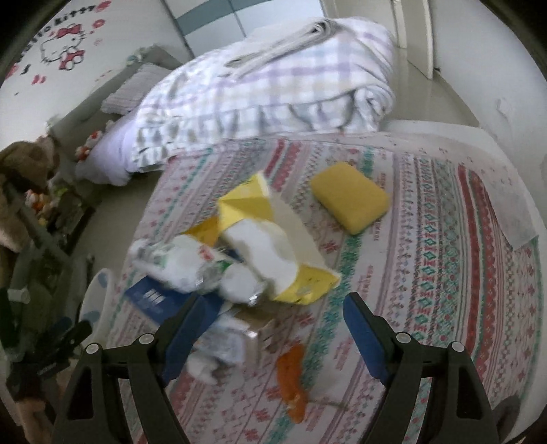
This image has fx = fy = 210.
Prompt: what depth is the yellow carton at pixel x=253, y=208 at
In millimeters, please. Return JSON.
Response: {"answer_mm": 162}

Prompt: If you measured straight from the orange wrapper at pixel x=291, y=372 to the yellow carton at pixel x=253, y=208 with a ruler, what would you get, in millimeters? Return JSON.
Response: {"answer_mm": 145}

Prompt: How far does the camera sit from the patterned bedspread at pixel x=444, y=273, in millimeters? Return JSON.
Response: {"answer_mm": 171}

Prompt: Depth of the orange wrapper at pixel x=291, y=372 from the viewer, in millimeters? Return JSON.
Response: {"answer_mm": 160}

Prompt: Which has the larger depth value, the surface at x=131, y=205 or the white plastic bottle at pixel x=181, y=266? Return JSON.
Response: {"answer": "surface at x=131, y=205"}

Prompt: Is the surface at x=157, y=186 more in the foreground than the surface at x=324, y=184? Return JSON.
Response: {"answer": false}

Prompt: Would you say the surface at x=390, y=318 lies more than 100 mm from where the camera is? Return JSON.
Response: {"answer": true}

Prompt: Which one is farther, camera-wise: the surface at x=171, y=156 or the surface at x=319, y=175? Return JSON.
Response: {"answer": "surface at x=171, y=156"}

